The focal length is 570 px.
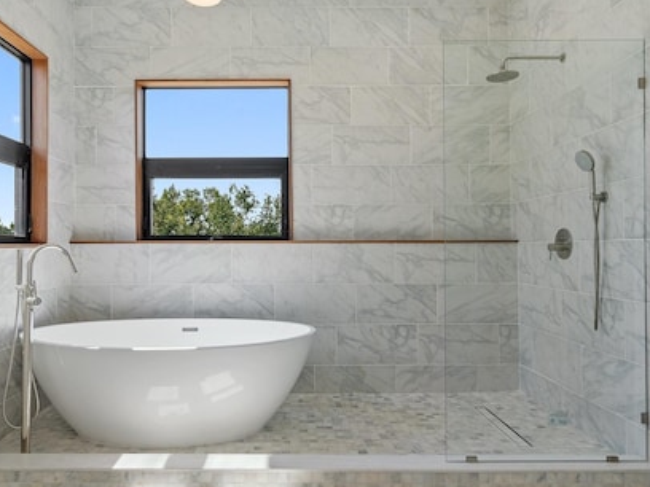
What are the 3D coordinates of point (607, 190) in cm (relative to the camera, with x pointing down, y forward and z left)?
(-24, 265, -127)

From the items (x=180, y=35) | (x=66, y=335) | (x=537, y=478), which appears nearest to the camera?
(x=537, y=478)

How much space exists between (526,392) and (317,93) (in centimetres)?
227

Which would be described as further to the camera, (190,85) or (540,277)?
(190,85)

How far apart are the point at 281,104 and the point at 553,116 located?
1.85 metres

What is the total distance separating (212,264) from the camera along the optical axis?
3.75 m

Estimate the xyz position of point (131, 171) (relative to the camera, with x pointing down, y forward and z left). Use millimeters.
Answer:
(-488, 3800, 1311)

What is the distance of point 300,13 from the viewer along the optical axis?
12.7ft

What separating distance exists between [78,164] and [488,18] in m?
2.95

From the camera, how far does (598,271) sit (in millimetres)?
2644

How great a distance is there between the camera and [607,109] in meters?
2.66

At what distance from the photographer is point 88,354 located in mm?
2481

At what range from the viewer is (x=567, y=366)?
2789mm

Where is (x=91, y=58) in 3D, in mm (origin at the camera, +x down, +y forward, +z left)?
(-1244, 3783, 1570)

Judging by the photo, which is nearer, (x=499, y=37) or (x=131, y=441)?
(x=131, y=441)

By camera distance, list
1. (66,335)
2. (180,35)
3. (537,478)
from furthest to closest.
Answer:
(180,35)
(66,335)
(537,478)

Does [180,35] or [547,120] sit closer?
[547,120]

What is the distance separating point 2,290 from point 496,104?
2645 millimetres

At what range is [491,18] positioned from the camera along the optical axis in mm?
3999

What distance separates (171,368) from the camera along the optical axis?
2478mm

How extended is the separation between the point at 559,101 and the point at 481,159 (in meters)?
0.44

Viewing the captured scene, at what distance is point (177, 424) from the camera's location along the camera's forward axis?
8.46 feet

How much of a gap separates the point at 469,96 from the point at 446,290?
960 mm
